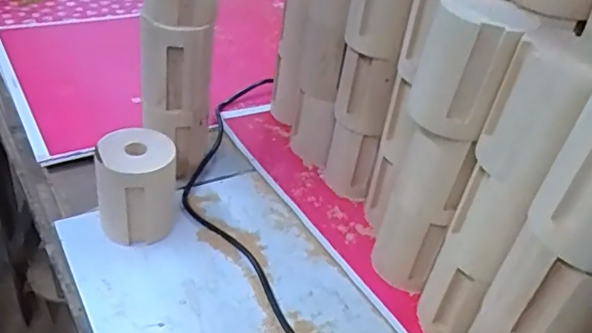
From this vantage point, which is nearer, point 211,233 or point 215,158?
point 211,233

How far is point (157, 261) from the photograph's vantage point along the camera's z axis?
1.828ft

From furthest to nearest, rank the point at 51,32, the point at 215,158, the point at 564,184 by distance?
the point at 51,32 > the point at 215,158 > the point at 564,184

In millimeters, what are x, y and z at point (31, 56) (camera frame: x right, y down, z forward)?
(-509, -212, 1020)

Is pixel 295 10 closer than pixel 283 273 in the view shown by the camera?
No

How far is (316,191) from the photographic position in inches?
27.01

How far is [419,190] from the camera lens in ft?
1.685

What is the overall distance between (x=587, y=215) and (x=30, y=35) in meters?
0.982

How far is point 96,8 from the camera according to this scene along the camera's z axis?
3.459 ft

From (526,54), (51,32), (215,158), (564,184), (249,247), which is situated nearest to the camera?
(564,184)

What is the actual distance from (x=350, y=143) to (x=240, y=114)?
230 mm

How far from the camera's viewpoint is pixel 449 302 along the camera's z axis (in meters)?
0.499

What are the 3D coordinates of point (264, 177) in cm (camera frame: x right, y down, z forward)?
(-4.1, 1.4, 69.0)

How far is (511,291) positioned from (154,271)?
13.37 inches

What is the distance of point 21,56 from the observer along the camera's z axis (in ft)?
3.316

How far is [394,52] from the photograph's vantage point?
1.838 ft

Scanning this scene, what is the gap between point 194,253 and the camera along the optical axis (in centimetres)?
57.1

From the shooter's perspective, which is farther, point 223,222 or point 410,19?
point 223,222

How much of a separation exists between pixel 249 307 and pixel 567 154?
1.042 feet

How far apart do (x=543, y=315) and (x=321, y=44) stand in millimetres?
390

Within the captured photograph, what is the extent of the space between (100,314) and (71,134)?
0.768 m

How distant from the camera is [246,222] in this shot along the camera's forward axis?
62.0cm

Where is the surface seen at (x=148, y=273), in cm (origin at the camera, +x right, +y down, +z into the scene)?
(-15.1, 11.0, 54.1)
